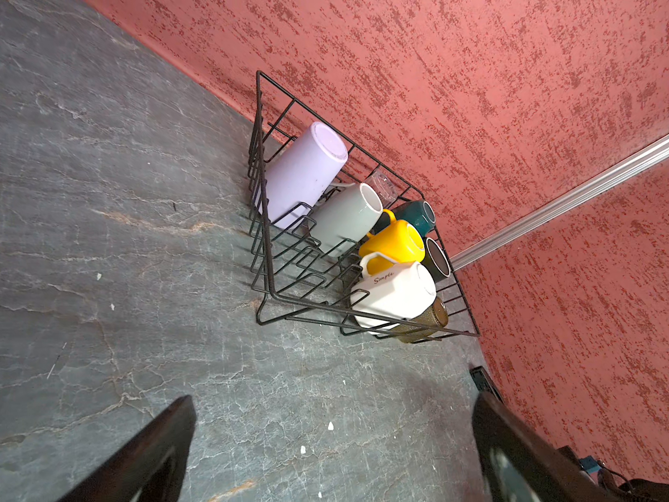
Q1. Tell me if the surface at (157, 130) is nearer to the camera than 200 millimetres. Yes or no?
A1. No.

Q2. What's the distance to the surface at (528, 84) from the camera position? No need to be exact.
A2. Roughly 555 millimetres.

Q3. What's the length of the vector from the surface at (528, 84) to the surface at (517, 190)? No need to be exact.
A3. Roughly 302 millimetres.

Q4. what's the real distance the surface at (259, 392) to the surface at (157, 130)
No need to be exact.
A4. Roughly 338 millimetres.

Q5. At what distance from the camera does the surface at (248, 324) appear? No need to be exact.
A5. Roughly 335 millimetres.

